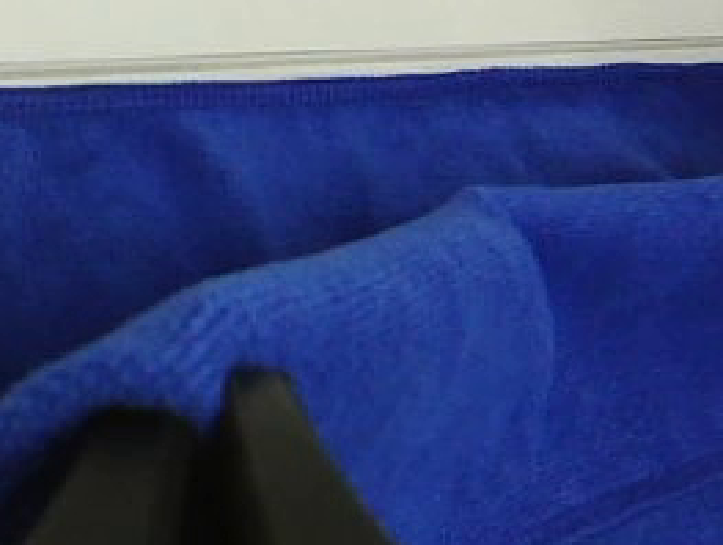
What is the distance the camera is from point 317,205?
27.1 cm

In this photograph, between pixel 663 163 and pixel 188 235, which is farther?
pixel 663 163

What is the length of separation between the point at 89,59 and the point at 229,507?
17.1cm

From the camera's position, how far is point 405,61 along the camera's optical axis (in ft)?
1.010

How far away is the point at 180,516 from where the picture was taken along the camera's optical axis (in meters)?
0.097

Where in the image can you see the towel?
[639,394]

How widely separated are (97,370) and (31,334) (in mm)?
124

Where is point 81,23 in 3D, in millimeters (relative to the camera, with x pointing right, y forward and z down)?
(-54, 256, -48)

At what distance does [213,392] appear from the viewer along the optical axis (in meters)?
0.111

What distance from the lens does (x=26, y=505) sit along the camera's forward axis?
0.103 meters

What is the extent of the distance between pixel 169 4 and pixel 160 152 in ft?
0.119

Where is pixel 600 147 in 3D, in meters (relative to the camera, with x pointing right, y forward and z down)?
(0.056, 0.330, -0.030)

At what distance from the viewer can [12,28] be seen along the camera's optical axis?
0.247 m

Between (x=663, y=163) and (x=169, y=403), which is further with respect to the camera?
(x=663, y=163)

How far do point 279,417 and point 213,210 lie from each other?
0.494 feet

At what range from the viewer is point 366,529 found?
0.093 metres

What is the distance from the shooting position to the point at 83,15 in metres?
0.258
